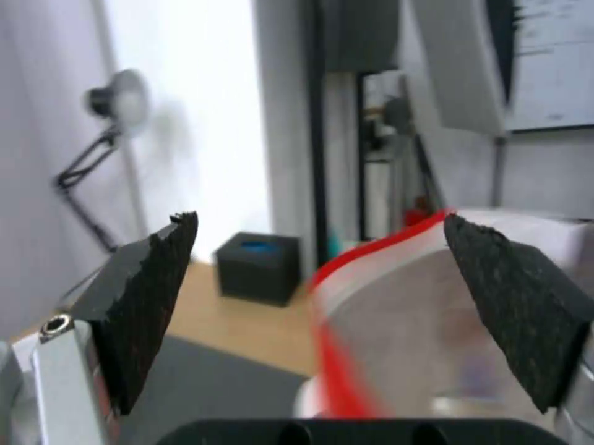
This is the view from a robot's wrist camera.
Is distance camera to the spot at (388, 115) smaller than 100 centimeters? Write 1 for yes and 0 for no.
0
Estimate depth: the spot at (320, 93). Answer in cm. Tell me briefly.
Maybe 79.4 centimeters.
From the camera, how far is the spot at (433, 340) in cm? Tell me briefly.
About 27.7 centimeters from the camera.
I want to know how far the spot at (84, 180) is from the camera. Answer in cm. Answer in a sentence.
Its depth is about 106.1 centimeters.
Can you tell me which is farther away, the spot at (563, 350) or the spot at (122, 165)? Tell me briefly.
Looks like the spot at (122, 165).
